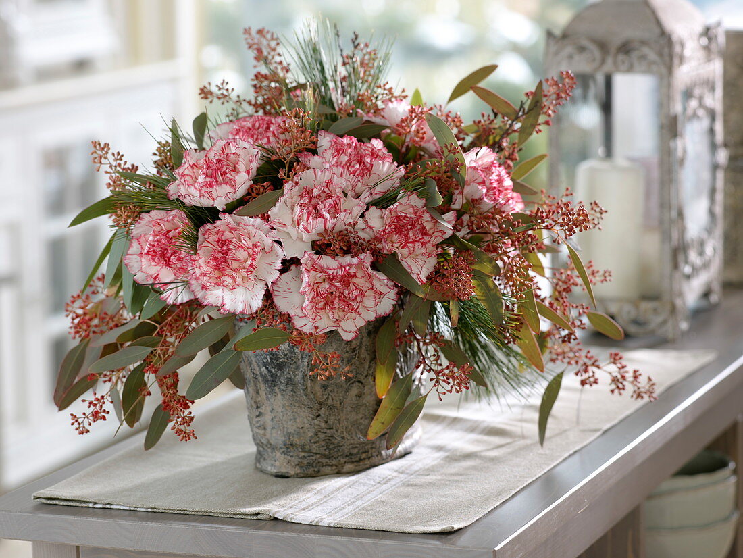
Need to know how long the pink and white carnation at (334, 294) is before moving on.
8.3 cm
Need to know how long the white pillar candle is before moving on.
13.8 cm
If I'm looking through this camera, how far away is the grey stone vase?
111.2 cm
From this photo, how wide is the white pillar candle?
6.5 cm
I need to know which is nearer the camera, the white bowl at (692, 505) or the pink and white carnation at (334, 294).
The pink and white carnation
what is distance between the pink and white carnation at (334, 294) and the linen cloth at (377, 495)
15.2 cm
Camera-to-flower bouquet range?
104.1 cm
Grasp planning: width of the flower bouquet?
37.8 cm
